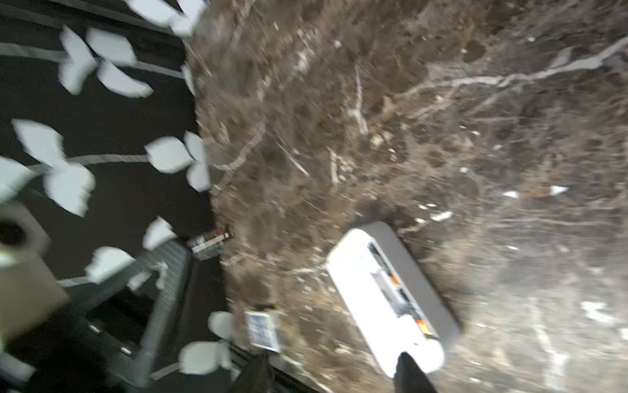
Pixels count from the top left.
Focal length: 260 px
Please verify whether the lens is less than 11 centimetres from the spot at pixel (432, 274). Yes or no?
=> No
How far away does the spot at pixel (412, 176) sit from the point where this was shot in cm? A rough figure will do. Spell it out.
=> Twenty-seven centimetres
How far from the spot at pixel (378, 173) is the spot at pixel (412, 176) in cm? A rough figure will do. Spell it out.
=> Four centimetres
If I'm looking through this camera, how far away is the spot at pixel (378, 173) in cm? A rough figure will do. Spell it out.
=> Thirty centimetres
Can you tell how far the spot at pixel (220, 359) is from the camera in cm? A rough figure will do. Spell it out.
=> Sixty-seven centimetres
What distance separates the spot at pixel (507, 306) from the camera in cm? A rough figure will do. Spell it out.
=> Twenty-one centimetres
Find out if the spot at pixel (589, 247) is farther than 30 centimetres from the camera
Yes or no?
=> No
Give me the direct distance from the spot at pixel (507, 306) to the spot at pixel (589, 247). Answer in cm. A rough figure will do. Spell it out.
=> Seven centimetres
